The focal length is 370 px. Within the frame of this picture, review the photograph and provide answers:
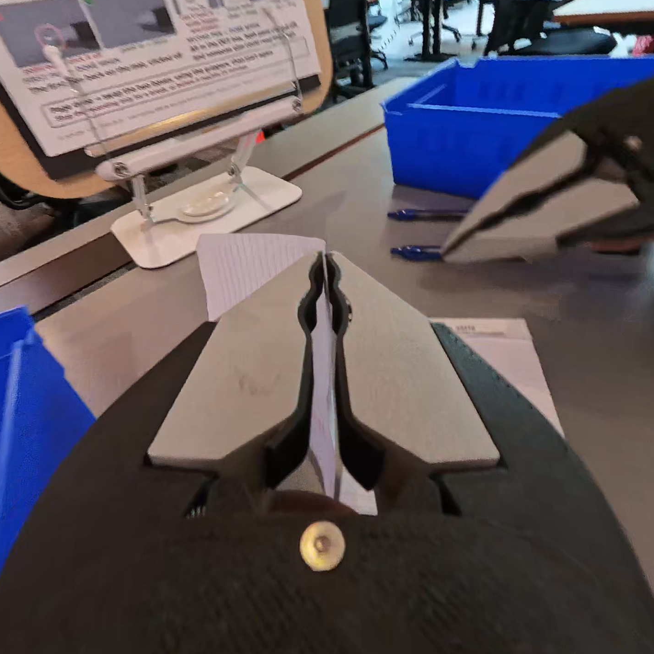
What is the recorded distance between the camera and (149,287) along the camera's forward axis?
386 mm

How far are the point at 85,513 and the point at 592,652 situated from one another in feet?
0.224

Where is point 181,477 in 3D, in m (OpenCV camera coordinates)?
(-0.024, 0.024, 0.065)

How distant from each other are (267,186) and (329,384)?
416 mm

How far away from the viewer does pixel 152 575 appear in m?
0.051

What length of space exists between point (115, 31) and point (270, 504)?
36.4cm

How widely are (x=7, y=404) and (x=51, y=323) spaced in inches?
9.50

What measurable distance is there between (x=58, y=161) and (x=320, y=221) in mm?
254

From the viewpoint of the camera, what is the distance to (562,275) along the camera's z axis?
31.7cm

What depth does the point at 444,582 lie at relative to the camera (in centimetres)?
5.0

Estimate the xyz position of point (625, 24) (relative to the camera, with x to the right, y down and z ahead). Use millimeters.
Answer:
(1074, -1095, 1216)

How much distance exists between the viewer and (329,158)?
1.815 feet

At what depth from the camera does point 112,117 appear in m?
0.295

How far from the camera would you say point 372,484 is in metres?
0.079

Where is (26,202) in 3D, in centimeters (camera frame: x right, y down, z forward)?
(-132.6, -56.5, 158.3)

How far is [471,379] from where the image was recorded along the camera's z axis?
82 millimetres

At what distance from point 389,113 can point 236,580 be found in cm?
44.5

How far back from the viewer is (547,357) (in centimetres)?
26.5
